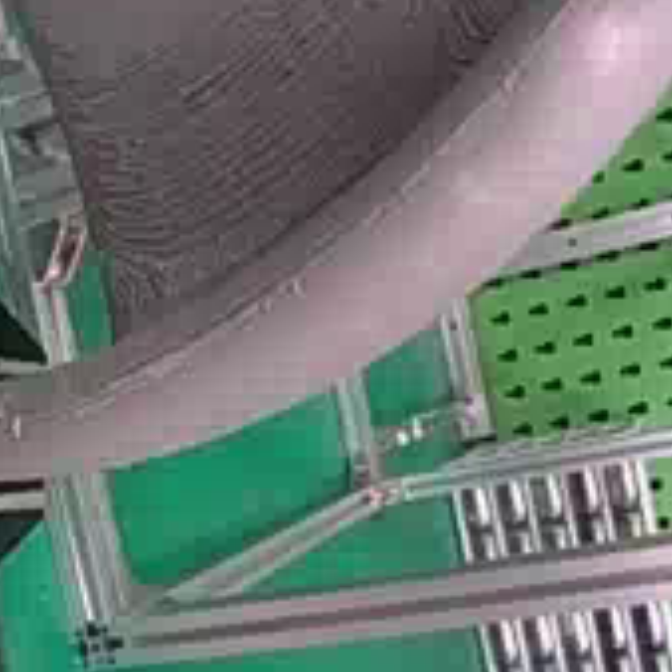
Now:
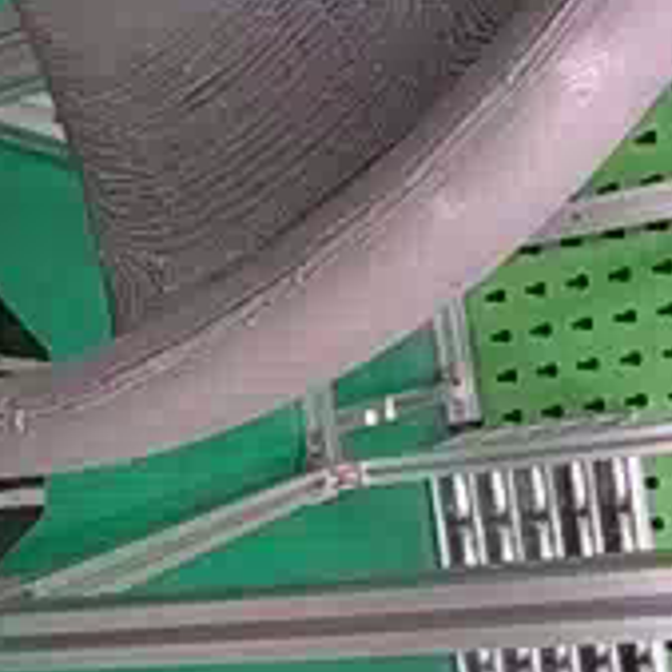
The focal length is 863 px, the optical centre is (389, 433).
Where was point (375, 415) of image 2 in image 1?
[406, 435]
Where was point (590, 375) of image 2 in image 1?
[593, 388]
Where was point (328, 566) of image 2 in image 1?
[373, 575]
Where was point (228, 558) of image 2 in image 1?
[294, 570]
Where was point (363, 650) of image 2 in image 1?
[474, 619]
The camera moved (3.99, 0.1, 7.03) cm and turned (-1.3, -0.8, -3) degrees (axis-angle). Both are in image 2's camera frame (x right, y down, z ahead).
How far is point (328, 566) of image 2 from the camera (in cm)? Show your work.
Match in image 1: (373, 575)
Lens distortion: small
With the camera's turn undone = (373, 575) rotated by (1.3, 0.8, 3) degrees = (378, 554)
Disparity in x = 378 − 328 = 50 px
Pixels from centre = 378 − 389 = -11 px
Depth = (focal length × move right − pixels from centre × move ahead) ÷ disparity = (863 × 3.99 − (-11) × 7.03) ÷ 50 = (3443.37 − (-77.33)) ÷ 50 = 3520.7 ÷ 50 = 70.4 cm
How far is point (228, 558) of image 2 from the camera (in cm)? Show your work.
Match in image 1: (294, 570)
Lens distortion: small
With the camera's turn undone = (294, 570) rotated by (1.3, 0.8, 3) degrees = (300, 545)
Disparity in x = 300 − 228 = 72 px
Pixels from centre = 300 − 389 = -89 px
Depth = (focal length × move right − pixels from centre × move ahead) ÷ disparity = (863 × 3.99 − (-89) × 7.03) ÷ 72 = (3443.37 − (-625.67)) ÷ 72 = 4069.04 ÷ 72 = 56.5 cm
